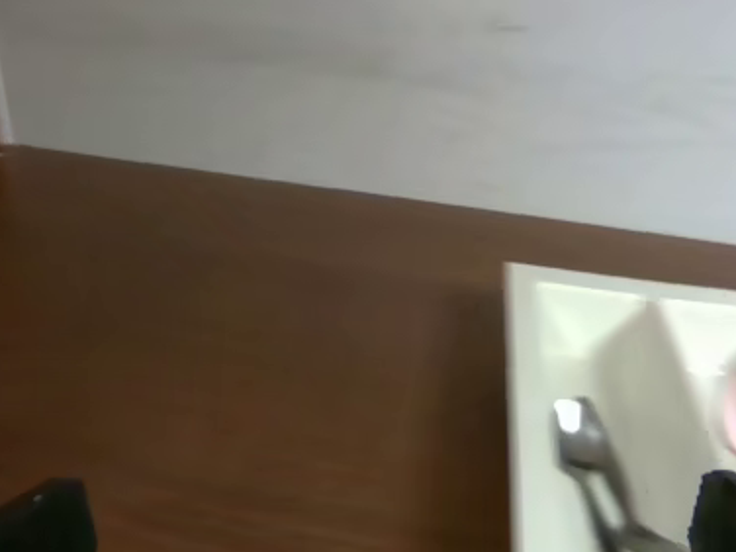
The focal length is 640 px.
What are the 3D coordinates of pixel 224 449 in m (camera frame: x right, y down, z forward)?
(-0.075, 0.091, 0.336)

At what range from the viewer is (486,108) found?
0.576 metres

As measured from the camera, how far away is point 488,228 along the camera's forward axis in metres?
0.585

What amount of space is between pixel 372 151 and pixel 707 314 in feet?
1.132

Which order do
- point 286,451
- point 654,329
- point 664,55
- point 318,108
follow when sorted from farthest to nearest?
point 318,108, point 664,55, point 654,329, point 286,451

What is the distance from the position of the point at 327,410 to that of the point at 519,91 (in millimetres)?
349

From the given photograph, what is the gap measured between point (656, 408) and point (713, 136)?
31.1 cm

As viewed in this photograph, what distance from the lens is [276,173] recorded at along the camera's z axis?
2.157ft

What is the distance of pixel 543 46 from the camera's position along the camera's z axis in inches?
21.26

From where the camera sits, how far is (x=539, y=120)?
0.569 meters

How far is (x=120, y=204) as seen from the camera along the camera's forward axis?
1.953 ft

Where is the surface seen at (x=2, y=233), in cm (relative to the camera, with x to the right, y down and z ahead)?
(-30.3, -3.5, 54.0)

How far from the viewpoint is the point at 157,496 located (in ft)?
1.013

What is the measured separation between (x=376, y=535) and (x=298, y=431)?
0.079 metres

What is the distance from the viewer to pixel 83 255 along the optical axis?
20.15 inches

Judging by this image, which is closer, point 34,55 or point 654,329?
point 654,329

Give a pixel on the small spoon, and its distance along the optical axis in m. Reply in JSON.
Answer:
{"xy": [582, 441], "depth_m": 0.333}

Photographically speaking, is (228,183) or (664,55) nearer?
(664,55)
